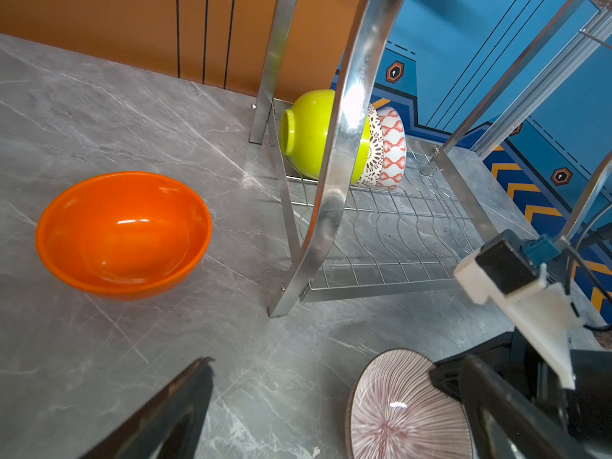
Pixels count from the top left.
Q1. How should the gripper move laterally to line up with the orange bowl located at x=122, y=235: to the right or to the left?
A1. left

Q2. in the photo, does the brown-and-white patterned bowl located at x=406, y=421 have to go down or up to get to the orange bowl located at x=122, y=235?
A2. up

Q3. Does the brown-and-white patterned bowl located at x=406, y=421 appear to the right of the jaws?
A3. yes

